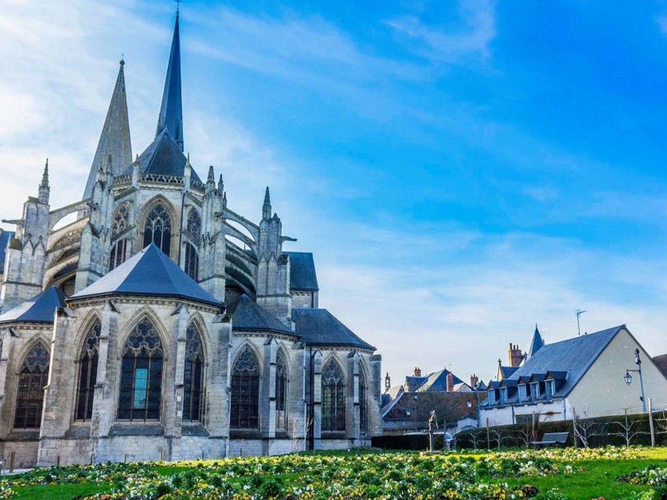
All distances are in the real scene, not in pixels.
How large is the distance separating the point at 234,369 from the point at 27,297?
38.9 feet

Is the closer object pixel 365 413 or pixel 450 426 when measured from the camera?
pixel 365 413

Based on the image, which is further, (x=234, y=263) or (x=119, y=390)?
(x=234, y=263)

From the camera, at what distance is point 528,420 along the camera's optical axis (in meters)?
41.2

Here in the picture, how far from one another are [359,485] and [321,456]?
1144 cm

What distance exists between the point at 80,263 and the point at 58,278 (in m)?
4.24

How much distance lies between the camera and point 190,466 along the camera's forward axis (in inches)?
852

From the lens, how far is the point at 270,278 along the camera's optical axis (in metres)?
40.3

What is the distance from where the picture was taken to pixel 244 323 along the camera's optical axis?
3661 cm

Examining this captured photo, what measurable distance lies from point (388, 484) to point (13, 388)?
25.9 m

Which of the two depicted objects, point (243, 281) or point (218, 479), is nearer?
point (218, 479)

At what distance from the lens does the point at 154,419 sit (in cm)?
2879

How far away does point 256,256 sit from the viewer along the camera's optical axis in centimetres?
4159

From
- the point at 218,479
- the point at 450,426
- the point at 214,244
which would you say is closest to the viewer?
the point at 218,479

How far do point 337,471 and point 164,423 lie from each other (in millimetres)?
14861

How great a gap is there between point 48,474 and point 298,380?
20216 mm

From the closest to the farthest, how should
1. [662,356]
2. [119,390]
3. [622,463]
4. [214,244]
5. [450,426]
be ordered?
[622,463], [119,390], [214,244], [662,356], [450,426]

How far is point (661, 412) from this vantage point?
25324 mm

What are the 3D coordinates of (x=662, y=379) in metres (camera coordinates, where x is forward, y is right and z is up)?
(39.51, 19.91, -7.86)

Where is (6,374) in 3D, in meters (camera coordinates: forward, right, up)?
(32.18, -16.12, -6.16)

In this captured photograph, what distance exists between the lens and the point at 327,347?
41092 millimetres

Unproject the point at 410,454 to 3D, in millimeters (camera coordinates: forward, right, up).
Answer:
(25244, 2987, -7919)

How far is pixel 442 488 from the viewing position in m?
11.9
